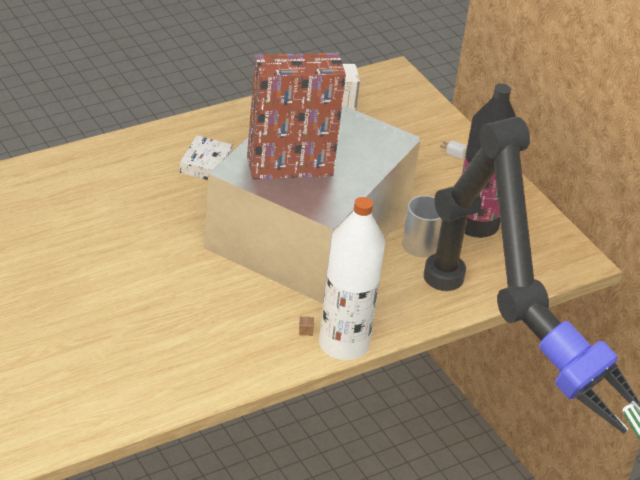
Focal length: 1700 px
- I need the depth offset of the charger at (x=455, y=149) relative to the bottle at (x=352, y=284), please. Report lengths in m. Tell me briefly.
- 0.56 m, approximately.
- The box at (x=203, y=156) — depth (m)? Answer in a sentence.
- The camera is 3.24 m from the box at (x=203, y=156).
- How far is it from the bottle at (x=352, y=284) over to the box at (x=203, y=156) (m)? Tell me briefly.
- Roughly 0.58 m.
